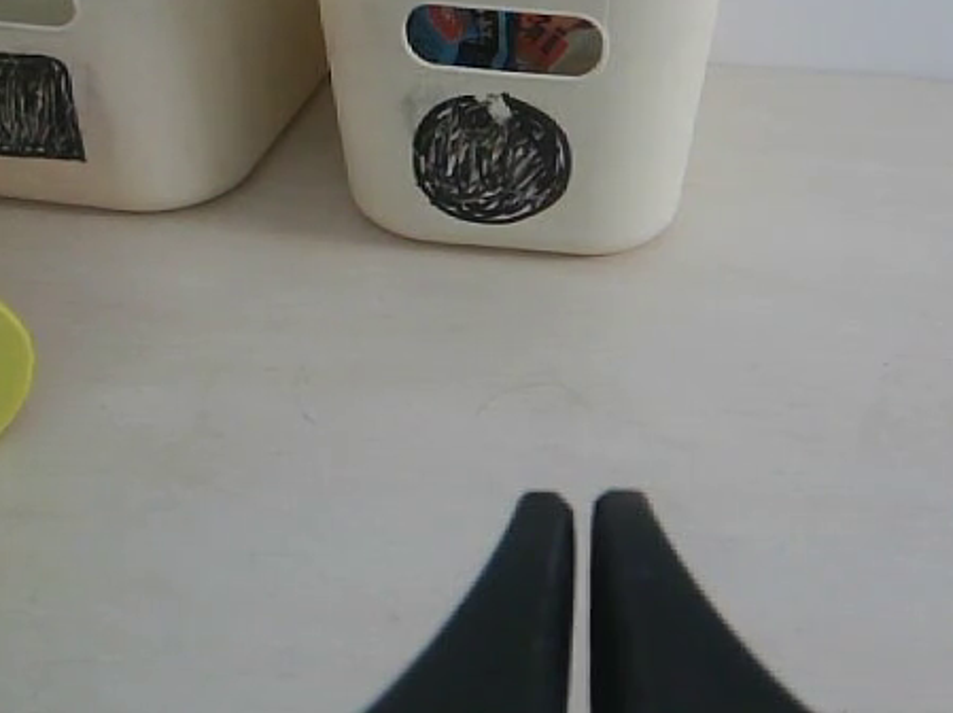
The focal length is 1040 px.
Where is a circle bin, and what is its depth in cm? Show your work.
Position in the image: (614, 126)
Endpoints: (327, 37), (712, 37)
Span in the image = 712 − 327 = 385 px
Physical span ≈ 15.7 cm
Depth = focal length × physical span ÷ span in the image = 1040 × 15.7 ÷ 385 = 42.4 cm
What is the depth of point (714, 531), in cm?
35.0
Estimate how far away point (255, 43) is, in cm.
48.7
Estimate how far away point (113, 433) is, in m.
0.37
